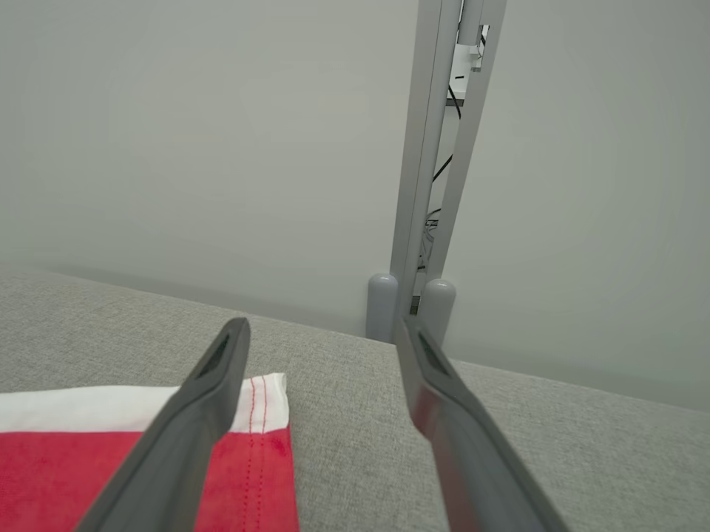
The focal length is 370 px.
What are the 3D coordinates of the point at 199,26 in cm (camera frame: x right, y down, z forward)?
(-16.0, -24.6, 37.3)

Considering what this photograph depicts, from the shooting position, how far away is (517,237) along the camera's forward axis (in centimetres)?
41.5

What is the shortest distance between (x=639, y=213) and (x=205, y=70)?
18.27 inches

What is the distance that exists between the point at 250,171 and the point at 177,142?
10.0 cm

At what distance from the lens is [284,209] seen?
459mm

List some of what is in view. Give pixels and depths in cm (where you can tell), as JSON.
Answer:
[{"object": "grey metal post", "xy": [423, 184], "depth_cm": 41.1}, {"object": "garment", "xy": [29, 473]}]

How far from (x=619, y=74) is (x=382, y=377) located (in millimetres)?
323

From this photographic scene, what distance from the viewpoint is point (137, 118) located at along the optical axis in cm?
43.3

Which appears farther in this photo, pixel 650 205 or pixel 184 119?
pixel 184 119

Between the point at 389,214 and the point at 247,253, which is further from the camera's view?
the point at 247,253

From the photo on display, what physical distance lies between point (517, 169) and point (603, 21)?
0.413 feet

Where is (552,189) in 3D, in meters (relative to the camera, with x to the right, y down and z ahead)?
(0.192, -0.074, 0.383)

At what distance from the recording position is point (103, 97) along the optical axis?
426mm

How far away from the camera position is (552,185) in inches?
14.96

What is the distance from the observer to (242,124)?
1.359 ft

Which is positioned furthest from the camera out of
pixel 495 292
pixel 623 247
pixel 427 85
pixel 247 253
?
pixel 247 253

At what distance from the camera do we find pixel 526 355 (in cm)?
49.3

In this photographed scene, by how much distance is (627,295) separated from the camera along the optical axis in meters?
0.42
